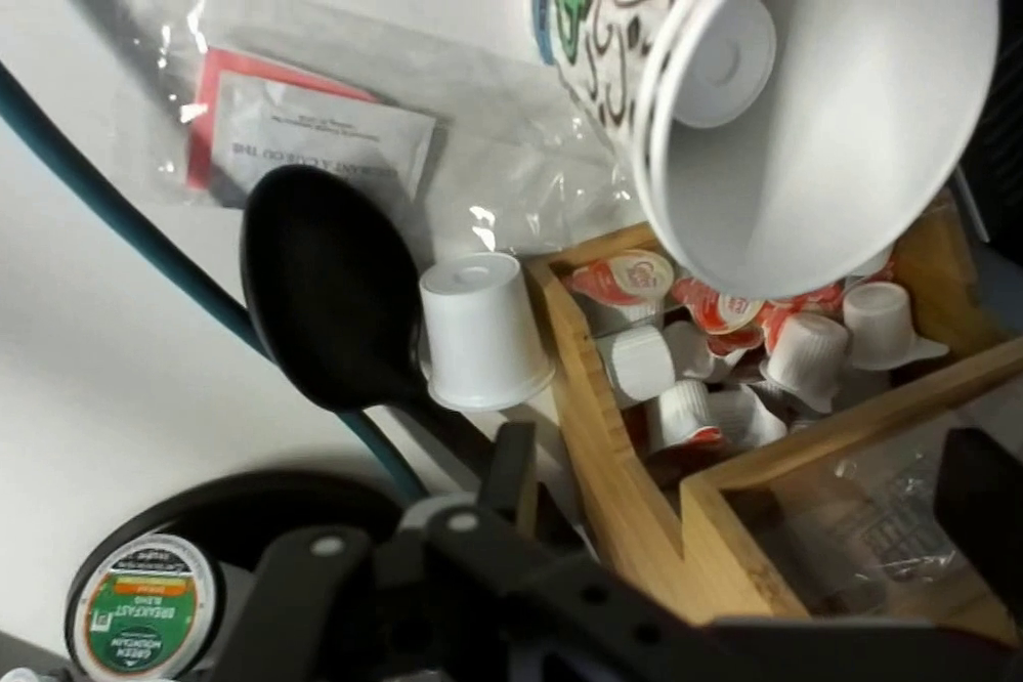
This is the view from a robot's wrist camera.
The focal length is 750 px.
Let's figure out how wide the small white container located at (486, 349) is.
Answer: Roughly 39 millimetres.
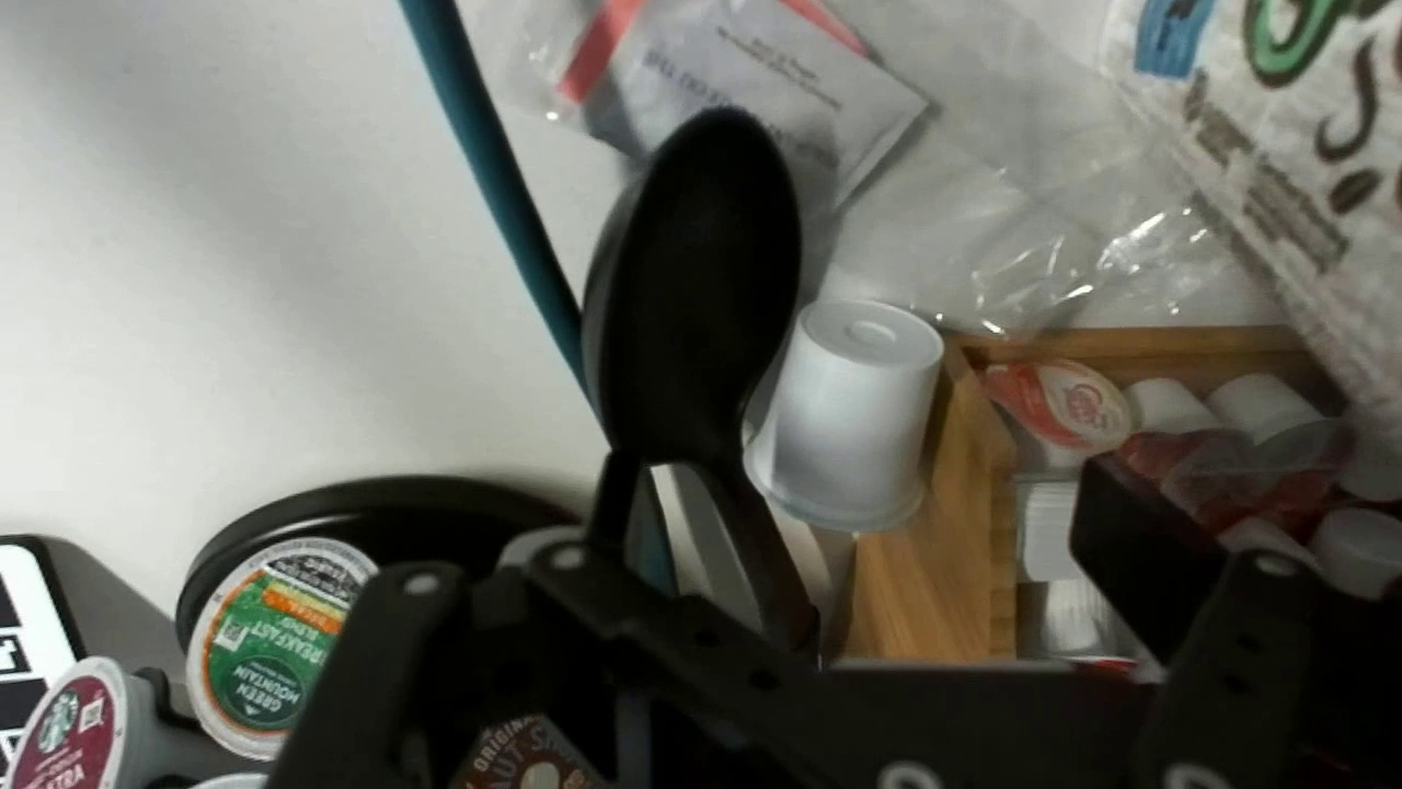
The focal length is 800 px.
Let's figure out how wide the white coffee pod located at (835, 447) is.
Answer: Roughly 38 millimetres.
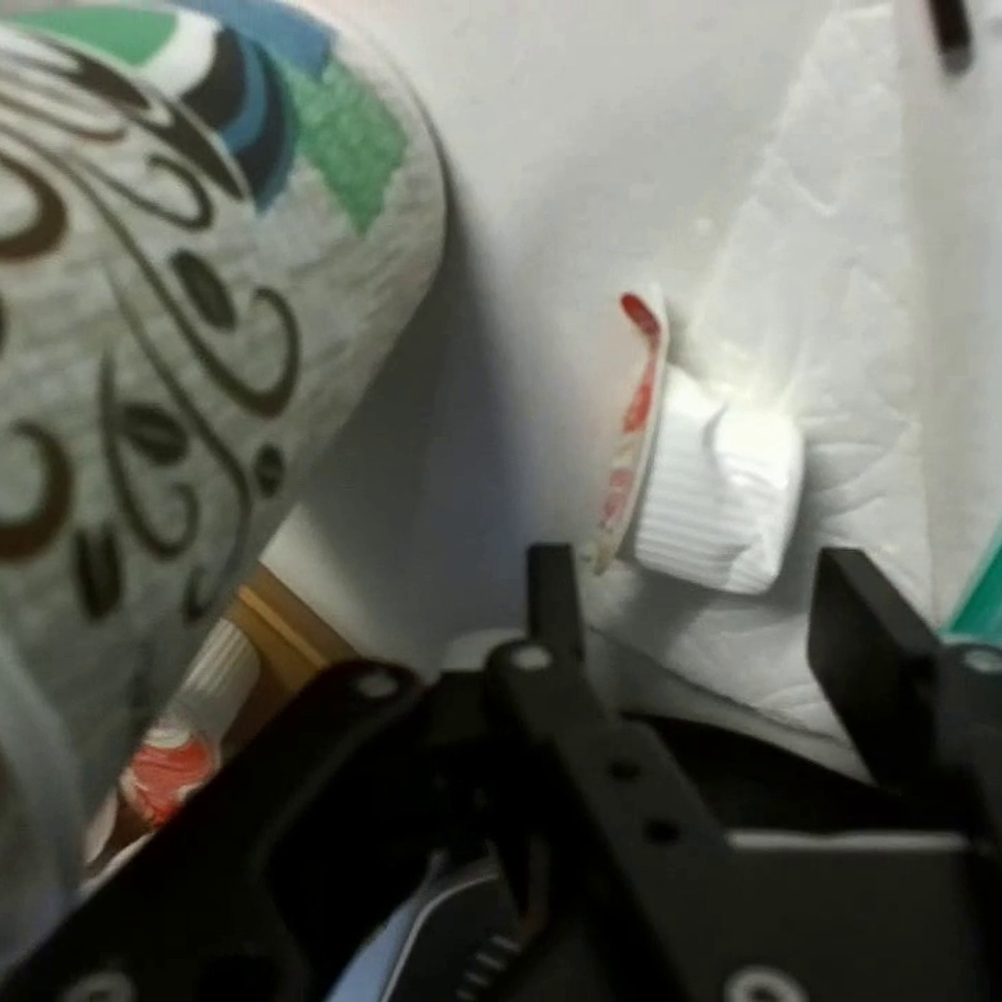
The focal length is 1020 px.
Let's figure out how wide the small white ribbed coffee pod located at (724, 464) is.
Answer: Roughly 23 millimetres.
